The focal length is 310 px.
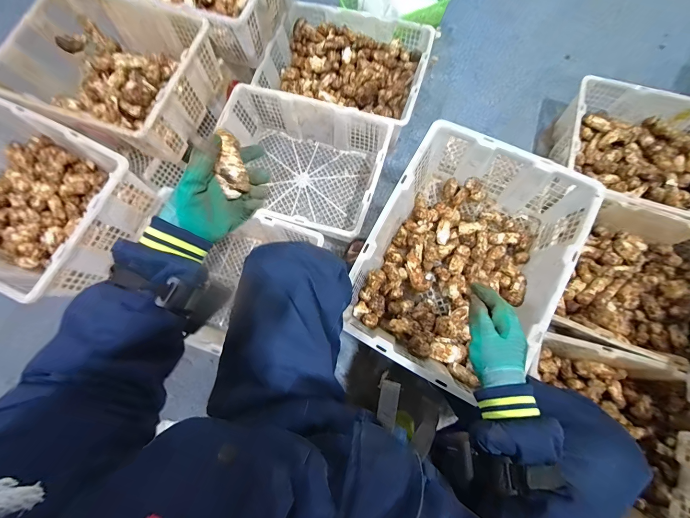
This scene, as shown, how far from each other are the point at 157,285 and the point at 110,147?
2.638ft

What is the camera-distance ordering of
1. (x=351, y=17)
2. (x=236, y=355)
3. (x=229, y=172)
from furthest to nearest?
(x=351, y=17) → (x=236, y=355) → (x=229, y=172)

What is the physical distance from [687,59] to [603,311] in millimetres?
915

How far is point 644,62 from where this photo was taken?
100.2 cm

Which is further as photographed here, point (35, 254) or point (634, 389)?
point (634, 389)

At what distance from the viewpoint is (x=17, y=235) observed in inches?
26.50

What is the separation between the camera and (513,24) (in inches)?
41.38

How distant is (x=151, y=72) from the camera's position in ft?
2.754

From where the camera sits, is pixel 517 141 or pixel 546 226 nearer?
pixel 546 226

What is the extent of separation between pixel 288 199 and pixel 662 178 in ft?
3.394

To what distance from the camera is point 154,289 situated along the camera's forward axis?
329 millimetres

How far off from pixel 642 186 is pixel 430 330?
2.405 ft

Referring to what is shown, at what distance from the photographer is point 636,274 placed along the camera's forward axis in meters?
0.778

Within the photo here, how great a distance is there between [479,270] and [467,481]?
41.4 cm

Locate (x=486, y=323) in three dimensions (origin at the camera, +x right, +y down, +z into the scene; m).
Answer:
(0.180, 0.082, 0.389)

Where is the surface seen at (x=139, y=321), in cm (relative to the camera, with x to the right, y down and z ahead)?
(-21.0, 6.4, 31.2)

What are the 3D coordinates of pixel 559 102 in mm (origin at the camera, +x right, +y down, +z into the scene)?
(692, -505, 985)

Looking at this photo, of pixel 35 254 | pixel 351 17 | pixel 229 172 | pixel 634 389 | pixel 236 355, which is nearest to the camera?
pixel 229 172

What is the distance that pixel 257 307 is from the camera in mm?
443

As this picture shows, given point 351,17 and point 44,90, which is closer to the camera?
point 44,90

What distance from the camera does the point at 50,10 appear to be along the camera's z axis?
0.760 meters

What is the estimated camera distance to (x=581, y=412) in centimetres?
42.7

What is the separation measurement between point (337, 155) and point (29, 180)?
77.0cm
